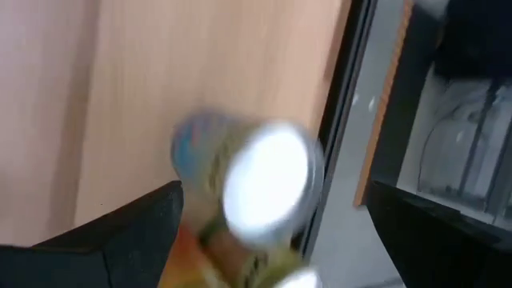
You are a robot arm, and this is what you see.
The along-axis distance from the fingertips to the white-topped can at (264, 184) works out to 22mm.
Compared with the fingertips, the white-topped can at (264, 184) sits off to the side by 5mm to the left.
